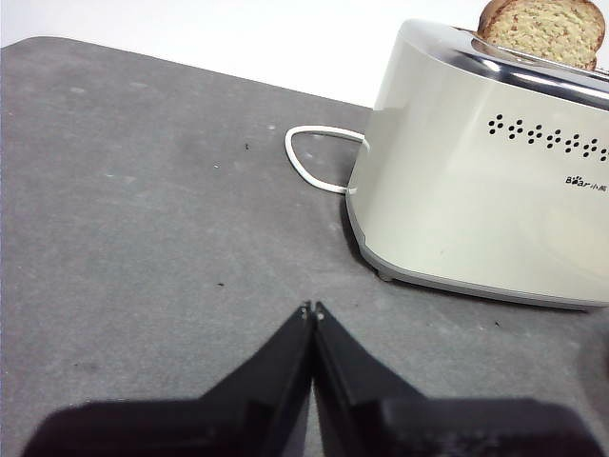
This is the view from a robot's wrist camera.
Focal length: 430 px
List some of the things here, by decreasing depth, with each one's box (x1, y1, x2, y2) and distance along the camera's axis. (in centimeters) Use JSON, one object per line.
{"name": "brown bread slice", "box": [478, 0, 605, 70], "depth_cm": 34.3}
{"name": "cream toaster", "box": [345, 20, 609, 308], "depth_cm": 28.9}

